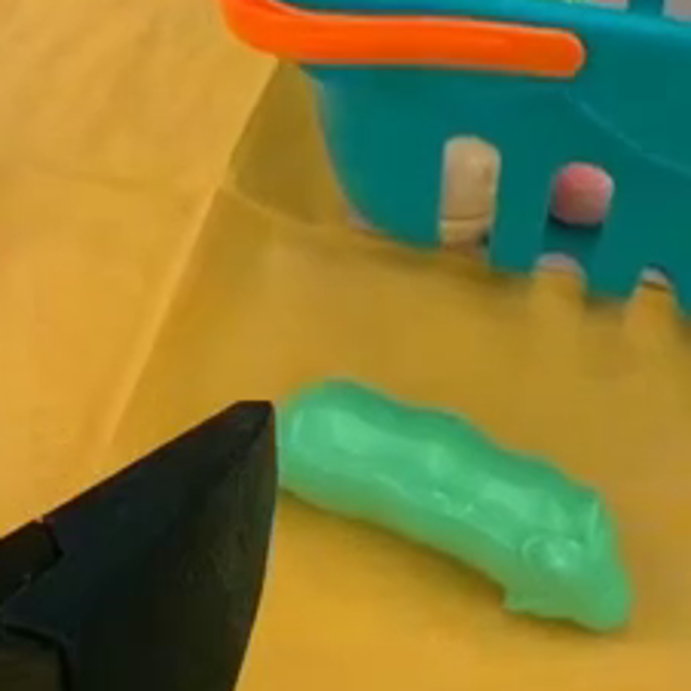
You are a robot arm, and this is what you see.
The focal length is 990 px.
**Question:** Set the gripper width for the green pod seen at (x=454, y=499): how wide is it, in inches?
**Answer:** 1.0 inches

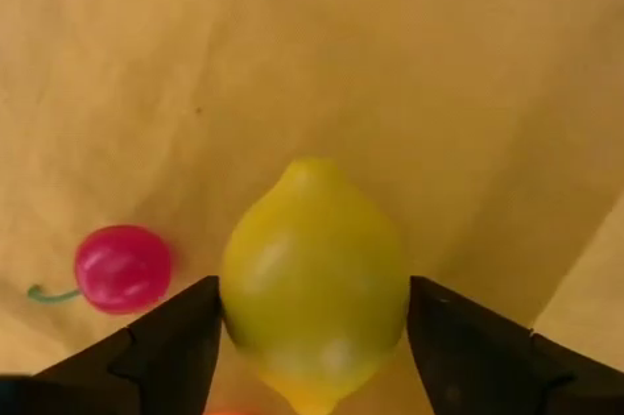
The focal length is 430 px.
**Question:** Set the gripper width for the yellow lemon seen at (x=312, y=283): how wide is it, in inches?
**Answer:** 1.9 inches

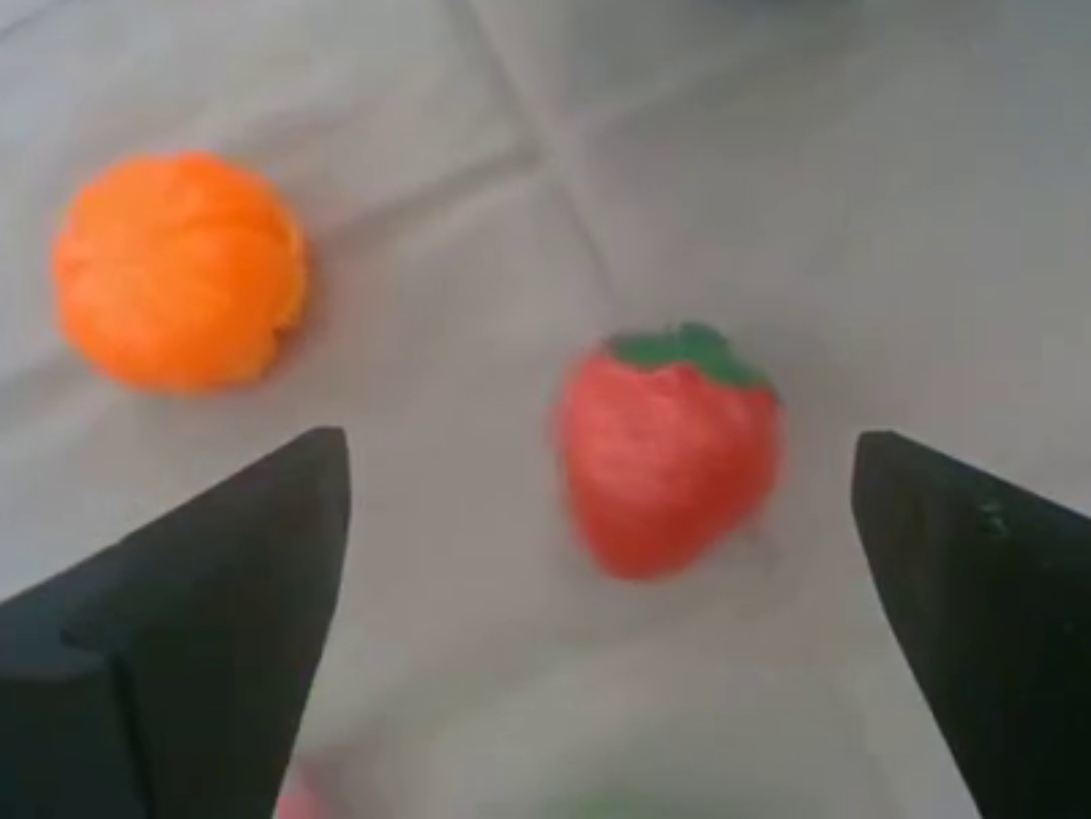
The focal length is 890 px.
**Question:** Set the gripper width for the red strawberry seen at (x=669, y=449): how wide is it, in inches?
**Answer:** 1.6 inches

